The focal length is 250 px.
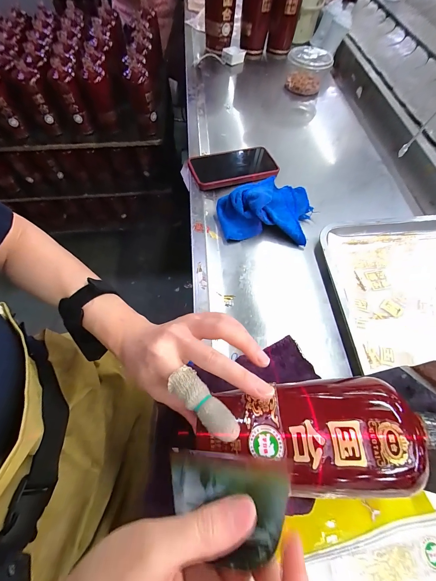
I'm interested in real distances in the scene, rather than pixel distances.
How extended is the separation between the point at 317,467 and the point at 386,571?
0.172m

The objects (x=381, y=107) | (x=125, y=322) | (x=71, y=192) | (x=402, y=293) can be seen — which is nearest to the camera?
(x=125, y=322)

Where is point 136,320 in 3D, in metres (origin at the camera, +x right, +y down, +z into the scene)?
(-0.095, 0.035, 0.290)

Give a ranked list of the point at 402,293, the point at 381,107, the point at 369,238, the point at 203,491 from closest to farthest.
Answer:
the point at 203,491
the point at 402,293
the point at 369,238
the point at 381,107

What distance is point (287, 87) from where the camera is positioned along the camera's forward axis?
69.6 cm

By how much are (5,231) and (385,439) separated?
382mm

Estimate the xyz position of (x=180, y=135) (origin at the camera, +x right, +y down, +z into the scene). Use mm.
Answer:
(-231, -946, 1518)

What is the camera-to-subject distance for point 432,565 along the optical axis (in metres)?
0.233

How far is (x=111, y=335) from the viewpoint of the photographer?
27.4 cm

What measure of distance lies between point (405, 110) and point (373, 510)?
2.714 feet

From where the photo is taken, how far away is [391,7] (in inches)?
36.10

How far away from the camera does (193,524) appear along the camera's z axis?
14.7cm

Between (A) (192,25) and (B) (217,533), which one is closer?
(B) (217,533)

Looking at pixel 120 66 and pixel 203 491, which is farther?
pixel 120 66

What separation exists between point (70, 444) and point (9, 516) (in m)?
0.071

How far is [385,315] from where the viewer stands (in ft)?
1.173

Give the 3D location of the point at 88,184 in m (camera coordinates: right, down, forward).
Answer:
(-0.511, -0.418, 0.986)

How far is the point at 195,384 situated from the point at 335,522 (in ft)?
0.678

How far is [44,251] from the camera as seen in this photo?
0.307m

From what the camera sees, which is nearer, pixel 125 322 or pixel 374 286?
pixel 125 322

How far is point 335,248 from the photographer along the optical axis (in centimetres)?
40.1

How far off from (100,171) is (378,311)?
102.2 centimetres

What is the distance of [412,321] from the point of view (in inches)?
13.80
